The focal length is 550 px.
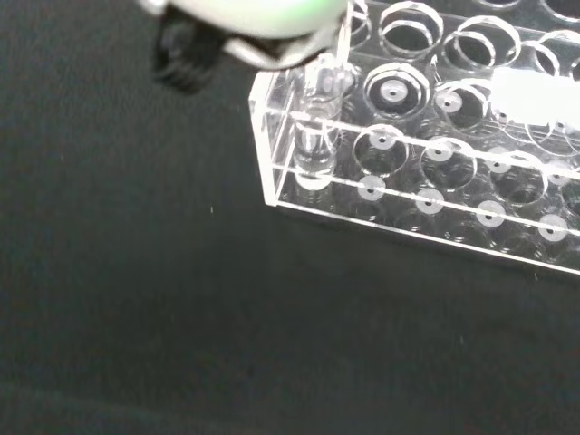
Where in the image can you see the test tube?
(316, 135)

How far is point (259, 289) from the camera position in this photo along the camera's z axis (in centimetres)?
21.9

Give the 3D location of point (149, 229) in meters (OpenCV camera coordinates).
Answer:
(-0.059, 0.005, 0.229)

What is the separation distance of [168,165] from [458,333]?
13.7 centimetres

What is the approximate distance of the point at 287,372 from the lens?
207 millimetres

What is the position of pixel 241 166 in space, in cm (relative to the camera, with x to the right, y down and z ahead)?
(-2.2, -2.3, 24.0)

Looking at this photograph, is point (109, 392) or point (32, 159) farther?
point (32, 159)

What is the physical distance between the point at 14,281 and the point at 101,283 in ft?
0.11

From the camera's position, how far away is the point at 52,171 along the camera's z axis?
239 mm

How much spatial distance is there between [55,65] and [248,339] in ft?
0.52

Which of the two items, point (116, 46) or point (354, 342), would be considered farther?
point (116, 46)

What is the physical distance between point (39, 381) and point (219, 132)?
123 mm

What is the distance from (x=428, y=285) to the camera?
0.22 meters

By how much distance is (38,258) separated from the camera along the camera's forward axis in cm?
22.4

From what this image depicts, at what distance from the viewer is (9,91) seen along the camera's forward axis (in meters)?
0.26

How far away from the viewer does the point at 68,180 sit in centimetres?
23.8

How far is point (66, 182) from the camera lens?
23.7 centimetres
